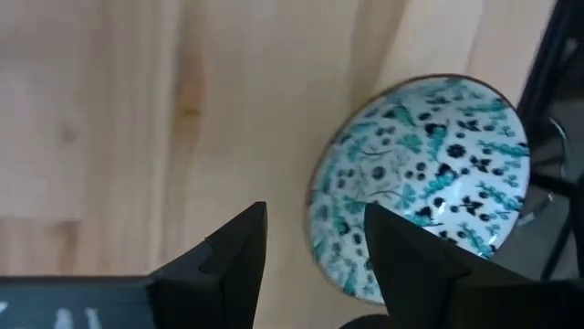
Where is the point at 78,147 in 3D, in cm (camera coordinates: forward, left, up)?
(16.0, 11.8, 1.1)

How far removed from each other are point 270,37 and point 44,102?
12.3cm

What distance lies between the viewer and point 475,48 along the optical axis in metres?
0.197

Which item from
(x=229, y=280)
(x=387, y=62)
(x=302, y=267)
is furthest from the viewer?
(x=302, y=267)

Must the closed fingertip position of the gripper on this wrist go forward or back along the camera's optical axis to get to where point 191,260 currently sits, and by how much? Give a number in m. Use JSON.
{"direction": "back", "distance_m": 0.046}

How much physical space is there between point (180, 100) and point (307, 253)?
0.435 feet

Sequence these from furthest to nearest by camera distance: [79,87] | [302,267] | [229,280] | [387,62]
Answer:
[302,267], [387,62], [79,87], [229,280]

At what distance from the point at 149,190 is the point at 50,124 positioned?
59mm

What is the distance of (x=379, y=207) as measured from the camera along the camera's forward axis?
3.96 inches

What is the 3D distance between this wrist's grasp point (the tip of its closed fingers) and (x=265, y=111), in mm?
90

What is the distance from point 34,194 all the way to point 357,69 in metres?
0.198

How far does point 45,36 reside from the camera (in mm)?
143

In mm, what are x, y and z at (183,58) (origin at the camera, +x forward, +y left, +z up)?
(159, 60, 59)

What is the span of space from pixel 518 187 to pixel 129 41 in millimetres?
224

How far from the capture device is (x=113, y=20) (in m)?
0.147

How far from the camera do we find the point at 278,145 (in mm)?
185

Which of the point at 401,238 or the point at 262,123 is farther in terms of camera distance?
the point at 262,123

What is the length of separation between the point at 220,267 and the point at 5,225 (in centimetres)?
17.7

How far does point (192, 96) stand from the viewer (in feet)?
0.544

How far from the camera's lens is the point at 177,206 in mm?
182

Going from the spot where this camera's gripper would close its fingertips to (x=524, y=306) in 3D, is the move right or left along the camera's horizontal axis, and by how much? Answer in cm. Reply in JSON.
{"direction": "right", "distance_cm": 2.4}

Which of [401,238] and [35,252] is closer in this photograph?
[401,238]

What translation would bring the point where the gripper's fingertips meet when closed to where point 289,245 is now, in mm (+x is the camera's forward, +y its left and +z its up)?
(98, 13, -36)

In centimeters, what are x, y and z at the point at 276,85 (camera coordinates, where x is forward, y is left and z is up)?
(17.4, 1.0, 4.8)

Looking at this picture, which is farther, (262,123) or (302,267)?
(302,267)

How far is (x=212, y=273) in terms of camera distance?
0.058 meters

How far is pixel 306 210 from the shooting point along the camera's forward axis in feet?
0.667
